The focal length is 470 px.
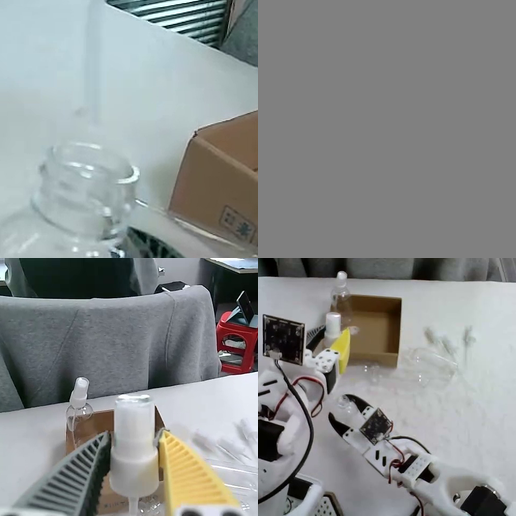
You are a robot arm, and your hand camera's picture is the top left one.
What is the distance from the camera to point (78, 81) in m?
0.44

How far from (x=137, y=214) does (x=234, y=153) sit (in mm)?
82

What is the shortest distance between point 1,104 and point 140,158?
12.6cm

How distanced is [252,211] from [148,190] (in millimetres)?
86

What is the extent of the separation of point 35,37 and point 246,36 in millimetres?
259

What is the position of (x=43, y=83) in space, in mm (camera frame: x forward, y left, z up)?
(427, 78, 42)

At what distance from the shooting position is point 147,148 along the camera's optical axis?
36.7 centimetres

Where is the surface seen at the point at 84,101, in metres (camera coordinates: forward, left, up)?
(0.411, 0.039, 0.024)

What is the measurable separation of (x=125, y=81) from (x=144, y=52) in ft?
0.24

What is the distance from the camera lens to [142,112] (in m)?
0.41

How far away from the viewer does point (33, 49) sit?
1.587 ft

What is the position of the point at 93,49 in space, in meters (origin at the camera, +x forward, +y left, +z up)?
(0.505, 0.038, 0.085)

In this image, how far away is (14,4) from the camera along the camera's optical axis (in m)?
0.58

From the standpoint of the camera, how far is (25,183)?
0.30m

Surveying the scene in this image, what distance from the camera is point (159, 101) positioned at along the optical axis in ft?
1.42

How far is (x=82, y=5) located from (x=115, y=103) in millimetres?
242

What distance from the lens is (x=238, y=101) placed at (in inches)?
17.96

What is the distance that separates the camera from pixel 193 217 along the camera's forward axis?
11.14 inches
